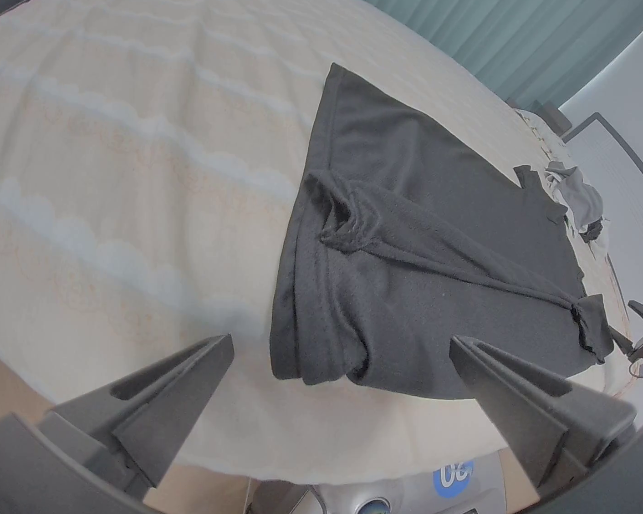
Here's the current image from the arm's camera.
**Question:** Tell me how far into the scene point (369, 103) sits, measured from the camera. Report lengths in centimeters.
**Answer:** ~20.5 centimeters.

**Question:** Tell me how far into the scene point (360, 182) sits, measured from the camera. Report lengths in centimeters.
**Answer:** ~15.2 centimeters.

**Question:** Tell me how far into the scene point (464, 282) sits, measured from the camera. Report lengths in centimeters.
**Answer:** ~16.6 centimeters.

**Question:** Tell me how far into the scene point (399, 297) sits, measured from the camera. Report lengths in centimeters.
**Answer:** ~13.9 centimeters.

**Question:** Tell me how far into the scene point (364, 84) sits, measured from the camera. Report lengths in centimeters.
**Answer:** ~21.3 centimeters.

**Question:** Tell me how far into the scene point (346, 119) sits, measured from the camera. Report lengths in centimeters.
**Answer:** ~17.9 centimeters.

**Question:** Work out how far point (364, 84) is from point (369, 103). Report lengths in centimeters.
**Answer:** ~3.3 centimeters.

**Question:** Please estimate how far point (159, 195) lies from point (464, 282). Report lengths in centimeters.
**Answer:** ~20.6 centimeters.

